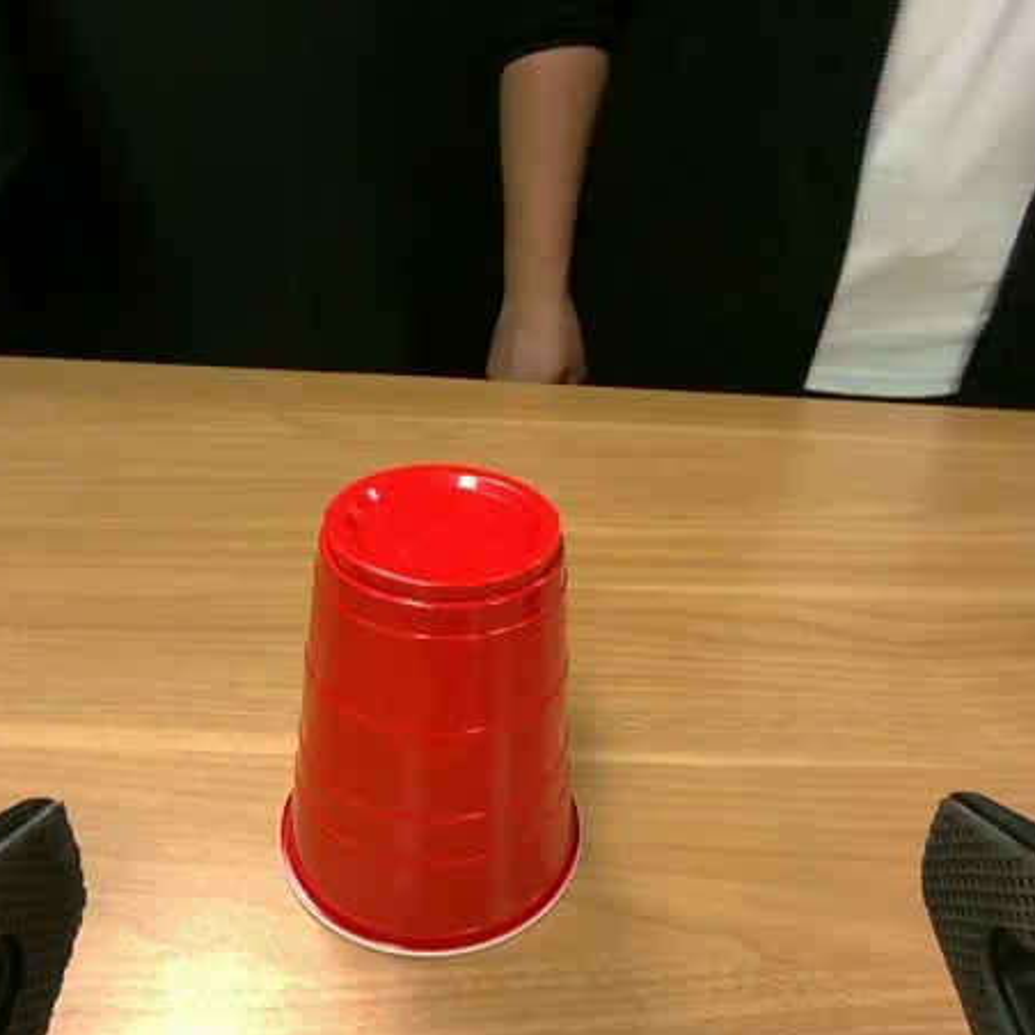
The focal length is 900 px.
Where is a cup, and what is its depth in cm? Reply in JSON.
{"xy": [431, 836], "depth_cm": 22.6}
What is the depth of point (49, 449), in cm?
49.2
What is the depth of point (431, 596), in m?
0.202
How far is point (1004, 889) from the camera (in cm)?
7.0
